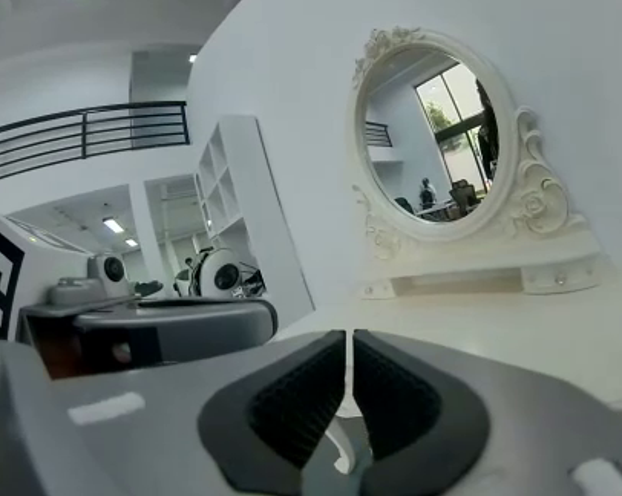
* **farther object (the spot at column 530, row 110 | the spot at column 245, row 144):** spot at column 245, row 144
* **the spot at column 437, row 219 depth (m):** 0.651
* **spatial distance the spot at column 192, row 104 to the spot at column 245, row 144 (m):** 2.249
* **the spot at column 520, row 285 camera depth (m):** 0.410
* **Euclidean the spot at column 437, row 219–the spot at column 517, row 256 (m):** 0.276
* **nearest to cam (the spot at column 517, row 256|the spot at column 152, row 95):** spot at column 517, row 256
